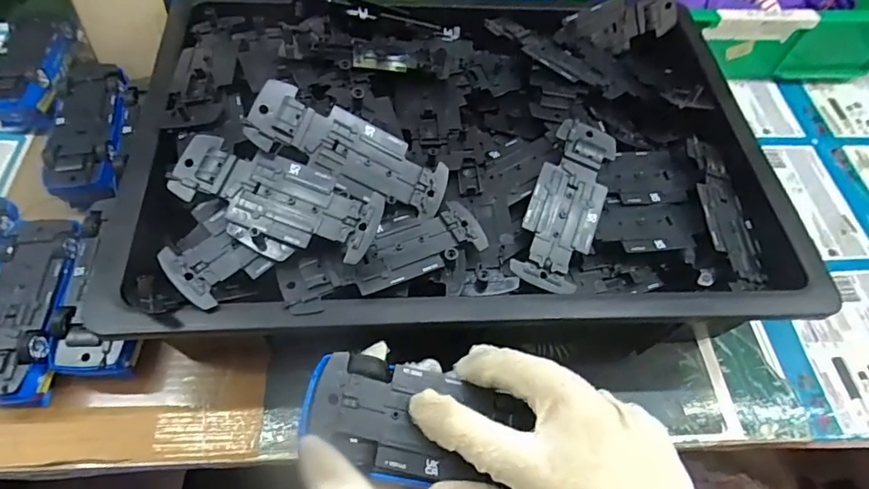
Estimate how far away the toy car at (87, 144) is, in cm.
42.6
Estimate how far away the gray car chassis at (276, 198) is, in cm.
30.0
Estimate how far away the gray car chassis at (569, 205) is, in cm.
33.8
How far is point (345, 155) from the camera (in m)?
0.304
